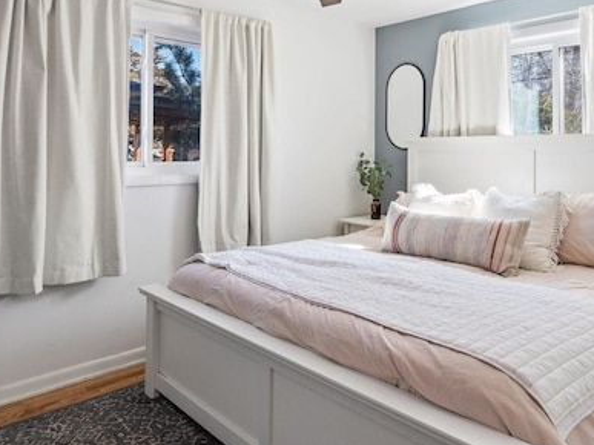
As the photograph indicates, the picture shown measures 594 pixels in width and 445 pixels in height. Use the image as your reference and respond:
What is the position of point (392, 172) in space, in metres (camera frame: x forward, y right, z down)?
(4.43, 0.85, -0.45)

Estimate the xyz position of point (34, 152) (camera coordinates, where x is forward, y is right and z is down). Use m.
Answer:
(2.79, -1.35, -0.38)

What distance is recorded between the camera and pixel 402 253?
2896mm

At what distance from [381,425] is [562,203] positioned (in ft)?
5.73

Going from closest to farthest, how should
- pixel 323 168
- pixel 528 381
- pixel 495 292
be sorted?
pixel 528 381, pixel 495 292, pixel 323 168

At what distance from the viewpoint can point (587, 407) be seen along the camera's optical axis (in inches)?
56.0

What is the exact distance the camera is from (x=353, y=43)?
4.33 meters

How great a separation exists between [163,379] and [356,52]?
3.03m

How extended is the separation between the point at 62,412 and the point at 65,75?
174cm

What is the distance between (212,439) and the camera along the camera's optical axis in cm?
244

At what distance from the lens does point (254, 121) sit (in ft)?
11.9

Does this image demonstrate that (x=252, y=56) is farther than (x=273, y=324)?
Yes

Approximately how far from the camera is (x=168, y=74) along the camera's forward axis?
3.50m

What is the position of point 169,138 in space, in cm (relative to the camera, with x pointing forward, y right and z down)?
(355, -86, -58)

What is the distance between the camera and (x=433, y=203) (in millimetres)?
3248

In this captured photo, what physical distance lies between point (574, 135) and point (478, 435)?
2.41 metres

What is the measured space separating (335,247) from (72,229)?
1.46 m

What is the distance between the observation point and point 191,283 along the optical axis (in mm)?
2625

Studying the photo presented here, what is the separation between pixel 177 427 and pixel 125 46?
211cm

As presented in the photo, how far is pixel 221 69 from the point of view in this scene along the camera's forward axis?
3.44 metres

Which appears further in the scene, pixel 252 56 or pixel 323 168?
pixel 323 168

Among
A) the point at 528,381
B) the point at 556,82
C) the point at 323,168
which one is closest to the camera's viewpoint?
the point at 528,381

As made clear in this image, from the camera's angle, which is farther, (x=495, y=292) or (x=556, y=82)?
(x=556, y=82)
